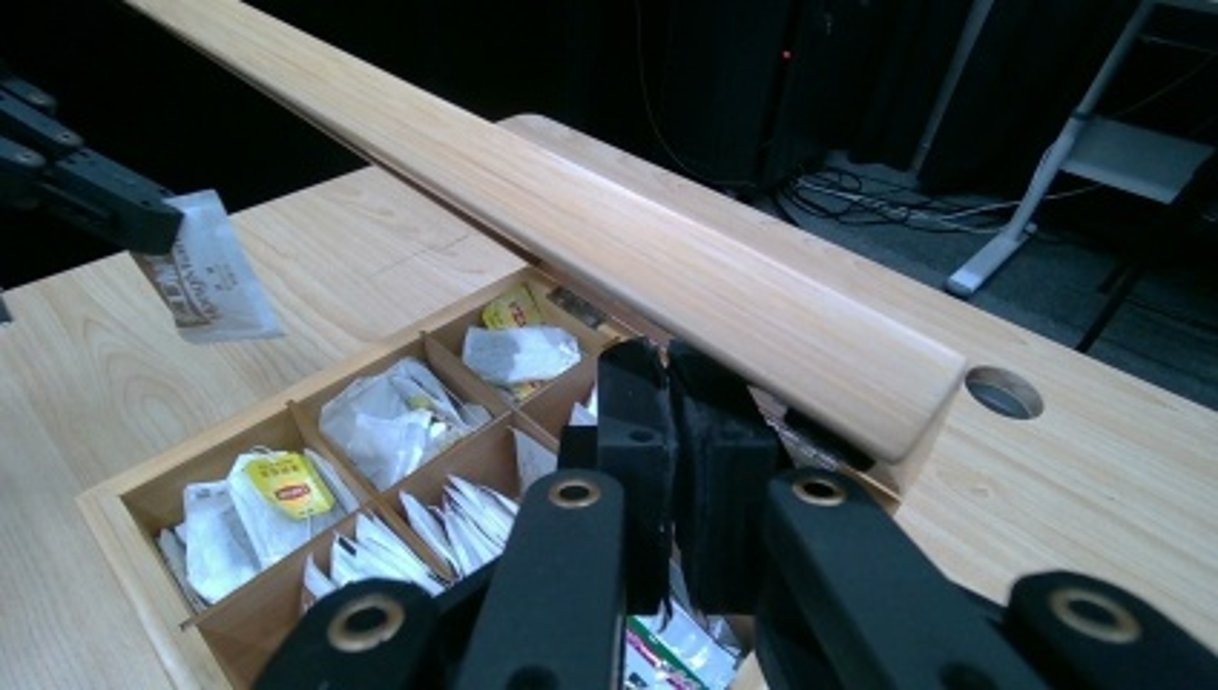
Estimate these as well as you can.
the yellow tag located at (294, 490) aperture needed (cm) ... 2
